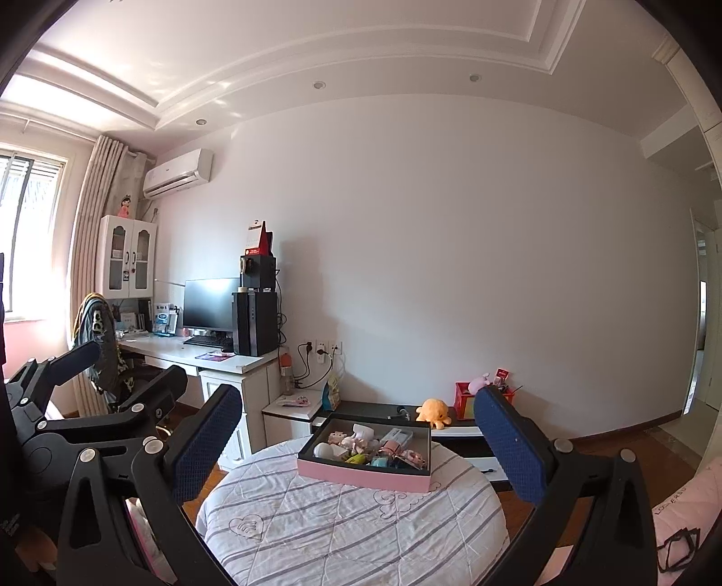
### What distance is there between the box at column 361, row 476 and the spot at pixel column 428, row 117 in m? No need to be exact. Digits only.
2.1

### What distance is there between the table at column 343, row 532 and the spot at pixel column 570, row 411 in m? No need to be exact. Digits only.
1.9

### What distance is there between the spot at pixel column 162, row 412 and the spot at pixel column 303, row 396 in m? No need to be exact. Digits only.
1.7

